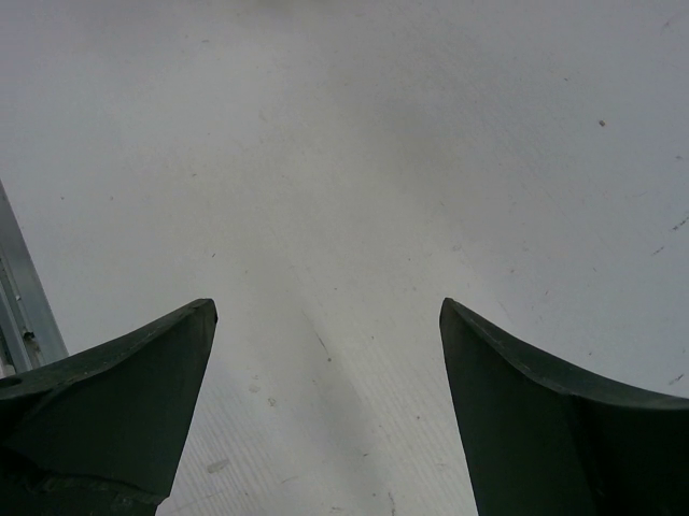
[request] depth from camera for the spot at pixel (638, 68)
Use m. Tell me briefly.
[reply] 0.412 m or so.
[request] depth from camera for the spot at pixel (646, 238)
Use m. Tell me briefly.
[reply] 0.349 m or so.
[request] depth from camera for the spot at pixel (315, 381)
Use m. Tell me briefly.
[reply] 0.294 m or so.
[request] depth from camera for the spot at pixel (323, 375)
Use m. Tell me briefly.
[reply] 0.295 m or so.
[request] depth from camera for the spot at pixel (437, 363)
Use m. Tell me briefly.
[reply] 0.303 m or so.
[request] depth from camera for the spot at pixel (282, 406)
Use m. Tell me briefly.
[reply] 0.287 m or so.
